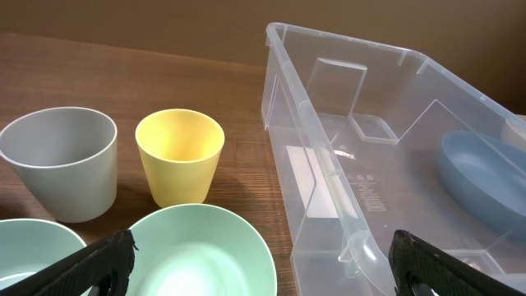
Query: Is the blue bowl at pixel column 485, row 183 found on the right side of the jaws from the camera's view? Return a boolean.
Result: True
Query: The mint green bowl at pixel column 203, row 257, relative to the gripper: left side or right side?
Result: Left.
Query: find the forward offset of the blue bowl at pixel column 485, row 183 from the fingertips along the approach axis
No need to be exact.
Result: Approximately 21 centimetres.
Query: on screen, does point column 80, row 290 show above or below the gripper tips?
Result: Below.
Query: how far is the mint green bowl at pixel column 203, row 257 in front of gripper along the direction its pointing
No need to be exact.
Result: Approximately 10 centimetres.
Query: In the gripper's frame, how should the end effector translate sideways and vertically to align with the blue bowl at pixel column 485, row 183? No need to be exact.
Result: 28 centimetres right and 11 centimetres down.
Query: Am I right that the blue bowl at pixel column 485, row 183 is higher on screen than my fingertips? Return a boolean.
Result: True.
